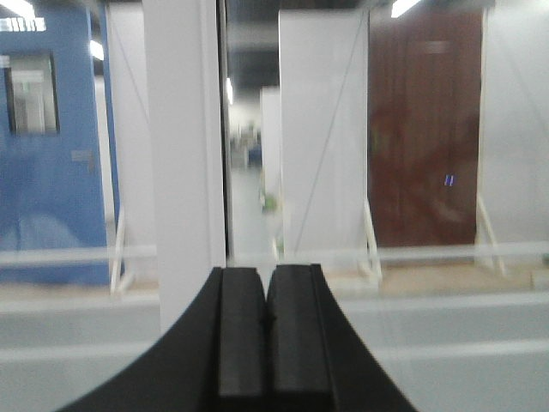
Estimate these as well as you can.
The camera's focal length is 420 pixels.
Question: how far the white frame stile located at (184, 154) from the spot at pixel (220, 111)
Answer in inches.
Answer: 2.5

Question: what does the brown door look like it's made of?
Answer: wood, or something wood-look

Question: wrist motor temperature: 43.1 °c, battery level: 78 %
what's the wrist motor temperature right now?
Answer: the wrist motor is at 43.1 °c.

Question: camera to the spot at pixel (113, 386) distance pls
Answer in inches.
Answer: 2.7

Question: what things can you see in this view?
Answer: there's a blue door with a small window, a reddish-brown door, white posts and panels, some ceiling lights and the dark gripper at the bottom.

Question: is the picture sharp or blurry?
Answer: it's pretty blurry, with soft edges all over.

